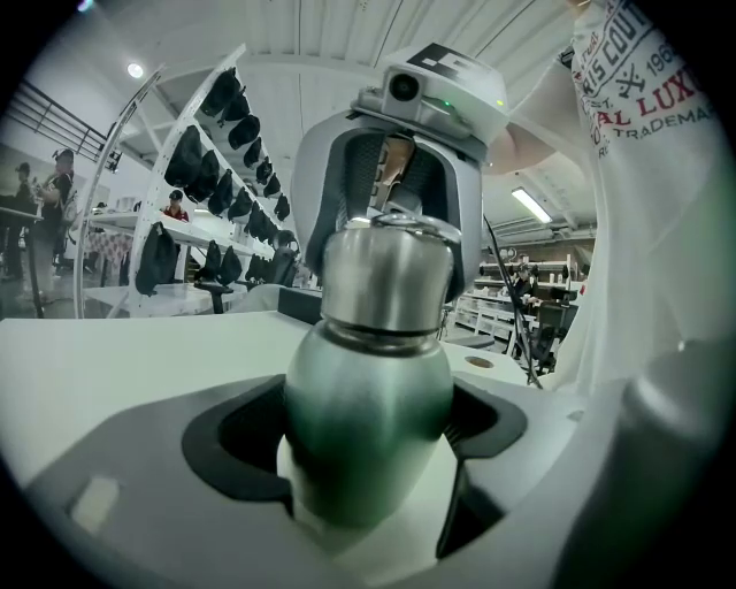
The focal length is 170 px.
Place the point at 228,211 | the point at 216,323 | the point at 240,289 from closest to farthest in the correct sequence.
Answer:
the point at 216,323 < the point at 228,211 < the point at 240,289

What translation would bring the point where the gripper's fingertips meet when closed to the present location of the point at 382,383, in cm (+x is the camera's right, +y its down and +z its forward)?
(-0.2, -2.0, -5.2)

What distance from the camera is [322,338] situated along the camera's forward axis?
2.66 inches

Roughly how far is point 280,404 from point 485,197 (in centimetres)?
409.1

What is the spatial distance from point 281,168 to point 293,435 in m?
3.967

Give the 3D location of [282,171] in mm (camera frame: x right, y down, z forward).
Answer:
(-1644, -2357, 2853)

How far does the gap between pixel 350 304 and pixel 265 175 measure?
172.9 centimetres

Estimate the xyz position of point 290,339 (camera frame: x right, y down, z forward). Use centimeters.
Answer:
(-13.3, 8.9, 28.9)

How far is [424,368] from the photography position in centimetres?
6.4

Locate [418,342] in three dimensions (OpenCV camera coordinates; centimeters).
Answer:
(2.1, 2.1, 6.6)

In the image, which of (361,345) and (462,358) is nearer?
(361,345)

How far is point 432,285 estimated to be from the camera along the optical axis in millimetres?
62

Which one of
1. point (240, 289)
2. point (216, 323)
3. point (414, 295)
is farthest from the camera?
point (240, 289)

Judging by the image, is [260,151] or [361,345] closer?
[361,345]

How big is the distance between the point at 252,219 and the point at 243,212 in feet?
0.876

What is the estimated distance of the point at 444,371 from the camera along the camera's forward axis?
71 millimetres

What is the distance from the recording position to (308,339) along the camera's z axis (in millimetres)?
73

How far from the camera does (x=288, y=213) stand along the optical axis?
7.052 feet

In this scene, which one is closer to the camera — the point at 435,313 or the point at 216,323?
the point at 435,313

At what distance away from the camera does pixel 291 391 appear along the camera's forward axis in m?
0.069

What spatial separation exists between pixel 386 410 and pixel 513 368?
384mm

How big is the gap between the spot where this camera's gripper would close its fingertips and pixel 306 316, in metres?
0.338

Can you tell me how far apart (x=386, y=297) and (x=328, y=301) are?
2.5 cm

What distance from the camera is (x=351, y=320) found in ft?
0.207

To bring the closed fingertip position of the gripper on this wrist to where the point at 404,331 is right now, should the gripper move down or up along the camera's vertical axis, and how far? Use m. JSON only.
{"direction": "up", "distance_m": 0.038}

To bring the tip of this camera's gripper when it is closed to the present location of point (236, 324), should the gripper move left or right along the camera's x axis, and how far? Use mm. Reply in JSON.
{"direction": "left", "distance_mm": 266}

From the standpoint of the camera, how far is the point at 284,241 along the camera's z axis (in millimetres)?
1038
